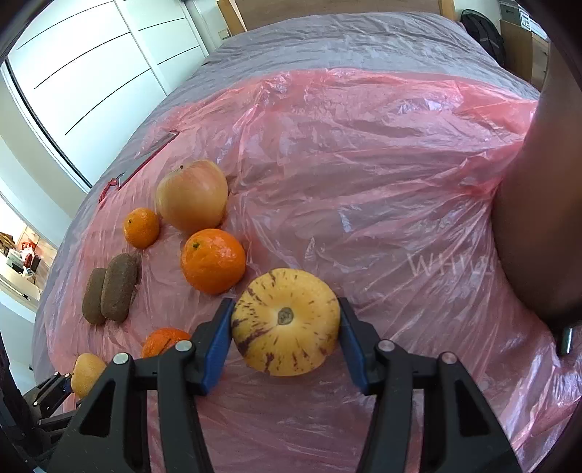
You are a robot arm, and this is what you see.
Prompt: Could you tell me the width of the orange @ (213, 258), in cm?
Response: Approximately 4.3 cm.

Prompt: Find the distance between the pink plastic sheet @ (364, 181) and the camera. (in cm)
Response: Approximately 14.8 cm.

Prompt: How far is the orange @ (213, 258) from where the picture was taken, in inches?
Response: Approximately 5.3 in.

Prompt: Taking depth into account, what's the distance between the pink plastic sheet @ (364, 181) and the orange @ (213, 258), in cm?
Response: Approximately 11.6 cm.

